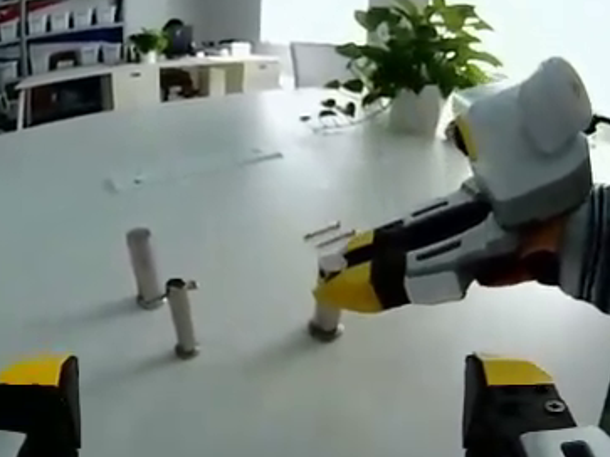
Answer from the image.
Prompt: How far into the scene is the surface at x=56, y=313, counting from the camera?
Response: 23.7 cm.

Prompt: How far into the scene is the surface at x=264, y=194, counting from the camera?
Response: 46.7 cm.

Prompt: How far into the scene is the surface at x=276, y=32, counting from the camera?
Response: 387.7 cm.

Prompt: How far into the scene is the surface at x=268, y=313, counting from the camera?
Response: 27.7 cm.

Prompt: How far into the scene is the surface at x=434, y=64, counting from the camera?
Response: 71.0 cm.

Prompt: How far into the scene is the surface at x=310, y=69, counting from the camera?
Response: 163.9 cm.

